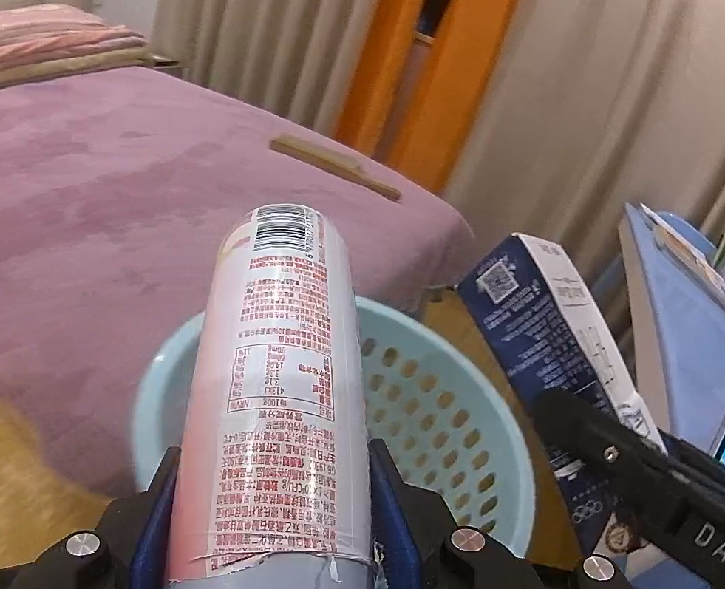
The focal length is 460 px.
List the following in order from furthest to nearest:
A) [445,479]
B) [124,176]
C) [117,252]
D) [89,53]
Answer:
1. [89,53]
2. [124,176]
3. [117,252]
4. [445,479]

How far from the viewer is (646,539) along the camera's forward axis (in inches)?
4.68

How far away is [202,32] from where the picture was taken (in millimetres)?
1849

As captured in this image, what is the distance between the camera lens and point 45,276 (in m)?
0.468

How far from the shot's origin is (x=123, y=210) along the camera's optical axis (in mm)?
636

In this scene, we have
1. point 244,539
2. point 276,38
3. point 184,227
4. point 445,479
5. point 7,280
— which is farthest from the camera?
point 276,38

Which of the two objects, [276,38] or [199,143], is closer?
[199,143]

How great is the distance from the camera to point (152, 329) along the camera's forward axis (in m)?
0.467

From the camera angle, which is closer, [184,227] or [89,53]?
[184,227]

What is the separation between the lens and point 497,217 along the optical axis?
1.620m

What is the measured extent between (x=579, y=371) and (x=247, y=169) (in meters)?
0.858

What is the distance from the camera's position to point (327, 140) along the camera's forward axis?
4.027 feet

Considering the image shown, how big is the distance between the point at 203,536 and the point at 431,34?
179.3cm

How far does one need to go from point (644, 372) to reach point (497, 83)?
47.42 inches

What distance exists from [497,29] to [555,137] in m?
0.422

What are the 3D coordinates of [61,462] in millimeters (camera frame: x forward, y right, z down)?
(308, -255, 142)

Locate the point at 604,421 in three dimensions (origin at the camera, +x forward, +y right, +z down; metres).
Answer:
(0.129, 0.081, 0.038)

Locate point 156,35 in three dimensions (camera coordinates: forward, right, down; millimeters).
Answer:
(2031, -1044, -1471)

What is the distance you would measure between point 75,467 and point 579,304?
1.268 ft

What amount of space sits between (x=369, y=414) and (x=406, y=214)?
650 millimetres

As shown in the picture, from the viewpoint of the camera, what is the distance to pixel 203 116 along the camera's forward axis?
1.106 m

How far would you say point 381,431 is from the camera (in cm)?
40.2

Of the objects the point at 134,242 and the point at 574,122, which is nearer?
the point at 134,242
